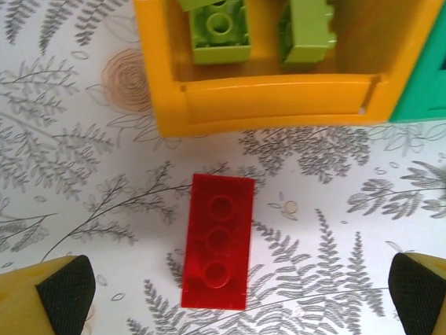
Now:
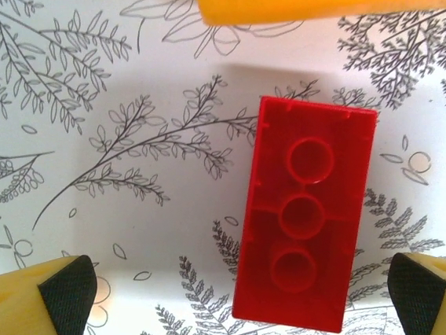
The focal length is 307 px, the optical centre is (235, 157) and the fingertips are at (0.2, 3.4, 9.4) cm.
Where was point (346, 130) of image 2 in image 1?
[240, 190]
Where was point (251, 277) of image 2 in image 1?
[191, 280]
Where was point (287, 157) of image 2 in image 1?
[209, 207]
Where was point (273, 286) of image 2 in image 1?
[205, 285]
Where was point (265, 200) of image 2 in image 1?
[197, 233]
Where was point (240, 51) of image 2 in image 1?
[181, 146]
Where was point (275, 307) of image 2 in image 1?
[206, 298]
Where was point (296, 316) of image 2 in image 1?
[219, 302]
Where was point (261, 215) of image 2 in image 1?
[196, 242]
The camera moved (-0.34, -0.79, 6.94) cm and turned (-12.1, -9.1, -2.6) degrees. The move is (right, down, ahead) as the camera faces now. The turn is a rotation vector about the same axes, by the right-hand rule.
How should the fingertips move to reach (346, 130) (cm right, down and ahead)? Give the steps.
In image 1: (240, 190)
Lens distortion: small
Without the rotation = (240, 190) rotated by (12.1, 9.1, 2.6) degrees = (289, 126)
Parallax in x = 289 - 346 = -57 px
Pixels from centre = 289 - 235 = 54 px
Depth = (focal length · move right - pixels from centre · move ahead) / parallax = (307 · (-0.34) - 54 · 6.94) / (-57) = (-104.38 - 374.76) / (-57) = -479.14 / (-57) = 8.4 cm
Right of the camera = (x - centre x) · depth / focal length = (346 - 235) · 8.4 / 307 = 3.0 cm
Down from the camera = (y - centre y) · depth / focal length = (130 - 157) · 8.4 / 307 = -0.7 cm
From the fingertips = (right, down, depth) - fingertips = (3.0, -0.7, 8.4) - (0.2, 3.4, 9.4) = (2.8, -4.1, -1.0) cm
Between the fingers? no
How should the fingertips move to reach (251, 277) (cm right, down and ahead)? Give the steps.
In image 1: (191, 280)
Lens distortion: small
Without the rotation = (191, 280) rotated by (12.1, 9.1, 2.6) degrees = (238, 208)
Parallax in y = 208 - 277 = -69 px
Pixels from centre = 208 - 157 = 51 px
Depth = (focal length · move down - pixels from centre · move ahead) / parallax = (307 · (-0.79) - 51 · 6.94) / (-69) = (-242.53 - 353.94) / (-69) = -596.47 / (-69) = 8.6 cm
Right of the camera = (x - centre x) · depth / focal length = (251 - 235) · 8.6 / 307 = 0.4 cm
Down from the camera = (y - centre y) · depth / focal length = (277 - 157) · 8.6 / 307 = 3.4 cm
From the fingertips = (right, down, depth) - fingertips = (0.4, 3.4, 8.6) - (0.2, 3.4, 9.4) = (0.2, 0.0, -0.8) cm
Between the fingers? yes
